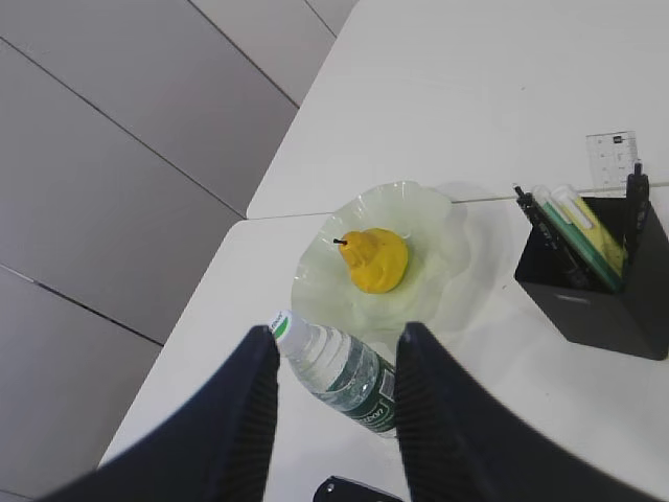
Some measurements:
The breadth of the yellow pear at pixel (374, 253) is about 7 centimetres.
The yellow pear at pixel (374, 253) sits 56 centimetres from the camera.
